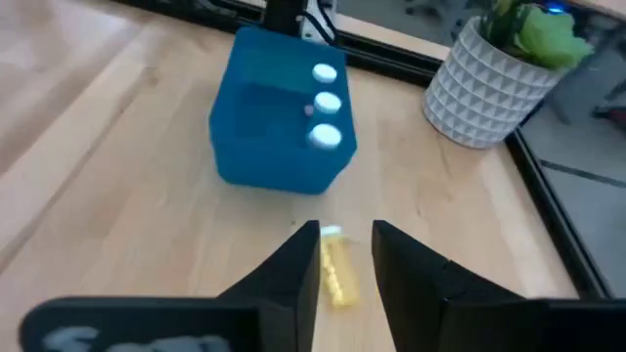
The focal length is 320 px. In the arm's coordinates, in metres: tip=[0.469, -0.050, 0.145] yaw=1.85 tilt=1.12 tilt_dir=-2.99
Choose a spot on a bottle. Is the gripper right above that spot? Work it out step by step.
Bottle: pixel (337, 270)
Where the gripper would land: (277, 349)
Offset right in the image ≈ 0.046 m
Offset up in the image ≈ 0.063 m
Image right, in the arm's axes = (cos(yaw), sin(yaw)) = (cos(1.85), sin(1.85)) = (-0.276, 0.961)
Image up, in the arm's axes = (-sin(yaw), cos(yaw)) = (-0.961, -0.276)
Move = offset right × image right + offset up × image up = 0.046 × (-0.276, 0.961) + 0.063 × (-0.961, -0.276) = (-0.073, 0.027) m
New position = tip + move = (0.469, -0.050) + (-0.073, 0.027) = (0.396, -0.023) m
Distance to move = √((-0.073)² + 0.027²) = 0.078 m
Lined up (within 0.02 m)? 0.078 ≥ 0.02, so no
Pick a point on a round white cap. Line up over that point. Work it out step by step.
Round white cap: pixel (327, 103)
Where the gripper would land: (277, 349)
Offset right in the image ≈ 0.022 m
Offset up in the image ≈ 0.203 m
Image right, in the arm's axes = (cos(yaw), sin(yaw)) = (cos(1.85), sin(1.85)) = (-0.276, 0.961)
Image up, in the arm's axes = (-sin(yaw), cos(yaw)) = (-0.961, -0.276)
Move = offset right × image right + offset up × image up = 0.022 × (-0.276, 0.961) + 0.203 × (-0.961, -0.276) = (-0.201, -0.035) m
New position = tip + move = (0.469, -0.050) + (-0.201, -0.035) = (0.268, -0.085) m
Distance to move = √((-0.201)² + (-0.035)²) = 0.204 m
Already lined up (within 0.02 m)? 0.204 ≥ 0.02, so no
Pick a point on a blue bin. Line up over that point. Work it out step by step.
Blue bin: pixel (266, 156)
Where the gripper would land: (277, 349)
Offset right in the image ≈ -0.028 m
Offset up in the image ≈ 0.130 m
Image right, in the arm's axes = (cos(yaw), sin(yaw)) = (cos(1.85), sin(1.85)) = (-0.276, 0.961)
Image up, in the arm's axes = (-sin(yaw), cos(yaw)) = (-0.961, -0.276)
Move = offset right × image right + offset up × image up = -0.028 × (-0.276, 0.961) + 0.130 × (-0.961, -0.276) = (-0.117, -0.063) m
New position = tip + move = (0.469, -0.050) + (-0.117, -0.063) = (0.352, -0.113) m
Distance to move = √((-0.117)² + (-0.063)²) = 0.133 m
Already lined up (within 0.02 m)? 0.133 ≥ 0.02, so no
